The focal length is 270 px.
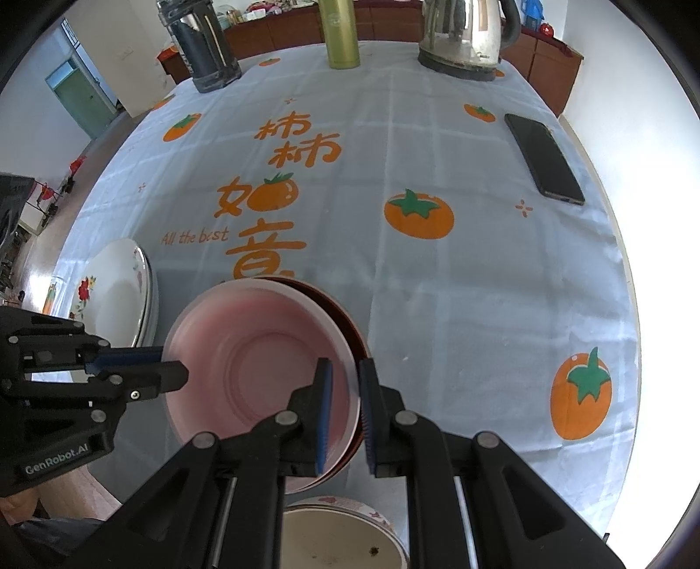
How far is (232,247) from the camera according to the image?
24.0 centimetres

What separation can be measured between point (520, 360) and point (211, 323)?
224 millimetres

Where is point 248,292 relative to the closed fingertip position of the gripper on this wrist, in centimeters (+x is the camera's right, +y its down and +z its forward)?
(-5.4, -4.0, 1.5)

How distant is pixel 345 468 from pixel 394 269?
0.157m

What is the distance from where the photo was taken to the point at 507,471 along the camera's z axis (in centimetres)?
5.3

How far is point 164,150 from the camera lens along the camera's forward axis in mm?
347

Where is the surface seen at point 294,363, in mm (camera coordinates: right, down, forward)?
(-32, 42, 171)

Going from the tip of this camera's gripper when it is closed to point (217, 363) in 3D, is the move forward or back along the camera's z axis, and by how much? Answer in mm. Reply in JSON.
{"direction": "forward", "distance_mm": 35}

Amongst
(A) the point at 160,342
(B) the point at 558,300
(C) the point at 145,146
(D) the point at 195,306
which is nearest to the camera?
(D) the point at 195,306

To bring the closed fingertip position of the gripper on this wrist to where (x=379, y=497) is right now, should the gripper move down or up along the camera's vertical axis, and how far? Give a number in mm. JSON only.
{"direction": "down", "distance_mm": 106}

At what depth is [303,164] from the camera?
0.266 m

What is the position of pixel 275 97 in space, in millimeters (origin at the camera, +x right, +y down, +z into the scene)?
(-110, -335, 342)

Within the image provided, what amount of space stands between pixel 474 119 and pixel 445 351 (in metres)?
0.313

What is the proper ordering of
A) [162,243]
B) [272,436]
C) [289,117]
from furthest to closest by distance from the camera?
[289,117] > [162,243] > [272,436]

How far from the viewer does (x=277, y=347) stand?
17.5 centimetres

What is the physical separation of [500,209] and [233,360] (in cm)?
26.8

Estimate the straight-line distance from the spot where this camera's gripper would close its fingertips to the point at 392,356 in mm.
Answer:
69

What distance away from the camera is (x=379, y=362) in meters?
0.188

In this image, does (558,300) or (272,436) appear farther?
(558,300)

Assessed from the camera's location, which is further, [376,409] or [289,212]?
[289,212]

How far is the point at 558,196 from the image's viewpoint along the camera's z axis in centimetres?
21.1

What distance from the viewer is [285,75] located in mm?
377

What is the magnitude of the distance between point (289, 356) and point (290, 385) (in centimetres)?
2.0

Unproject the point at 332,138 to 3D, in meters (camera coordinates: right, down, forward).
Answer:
(-0.011, -0.190, 0.276)

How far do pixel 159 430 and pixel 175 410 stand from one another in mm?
112

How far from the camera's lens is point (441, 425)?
0.167 meters

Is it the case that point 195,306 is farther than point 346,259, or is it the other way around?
point 346,259
